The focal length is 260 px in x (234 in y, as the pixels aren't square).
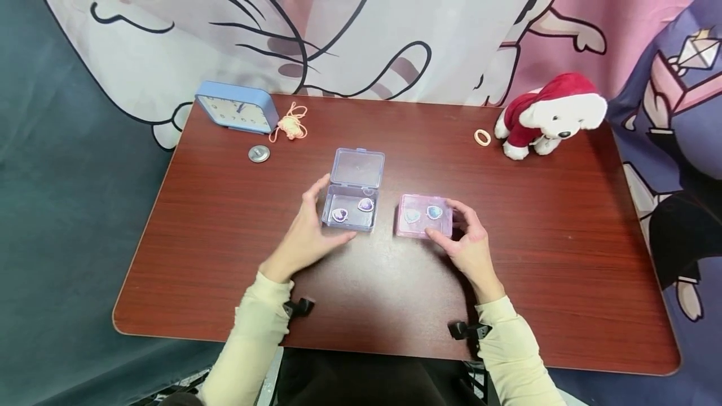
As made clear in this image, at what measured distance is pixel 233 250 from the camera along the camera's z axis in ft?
1.69

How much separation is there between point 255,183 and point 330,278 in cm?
27.7

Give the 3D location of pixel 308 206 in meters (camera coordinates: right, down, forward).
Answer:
(-0.084, 0.004, 0.414)

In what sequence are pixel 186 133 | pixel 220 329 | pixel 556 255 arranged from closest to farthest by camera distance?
1. pixel 220 329
2. pixel 556 255
3. pixel 186 133

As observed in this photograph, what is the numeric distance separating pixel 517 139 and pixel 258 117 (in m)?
0.56

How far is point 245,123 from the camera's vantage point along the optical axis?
59.8 cm

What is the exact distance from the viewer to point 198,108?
640 mm

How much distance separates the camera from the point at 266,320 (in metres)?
0.38

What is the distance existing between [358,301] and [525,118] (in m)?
0.48

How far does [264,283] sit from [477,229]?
1.159 feet

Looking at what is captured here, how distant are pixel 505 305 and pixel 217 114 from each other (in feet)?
2.29

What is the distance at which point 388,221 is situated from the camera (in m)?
0.54

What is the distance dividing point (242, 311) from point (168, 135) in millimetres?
479

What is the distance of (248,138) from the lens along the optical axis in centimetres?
60.8

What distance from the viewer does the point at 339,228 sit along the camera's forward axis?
53.0cm

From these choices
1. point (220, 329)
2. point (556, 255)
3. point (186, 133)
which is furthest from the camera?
point (186, 133)

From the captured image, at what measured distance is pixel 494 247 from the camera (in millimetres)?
528

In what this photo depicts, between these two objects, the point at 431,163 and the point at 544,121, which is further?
the point at 431,163

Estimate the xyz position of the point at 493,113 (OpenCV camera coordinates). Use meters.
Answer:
(0.318, -0.243, 0.640)

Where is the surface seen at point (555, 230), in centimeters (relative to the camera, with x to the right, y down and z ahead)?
(39.1, 5.9, 53.3)

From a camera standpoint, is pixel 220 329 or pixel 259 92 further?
pixel 259 92

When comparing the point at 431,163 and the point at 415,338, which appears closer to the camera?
the point at 415,338

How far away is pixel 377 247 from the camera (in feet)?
1.70
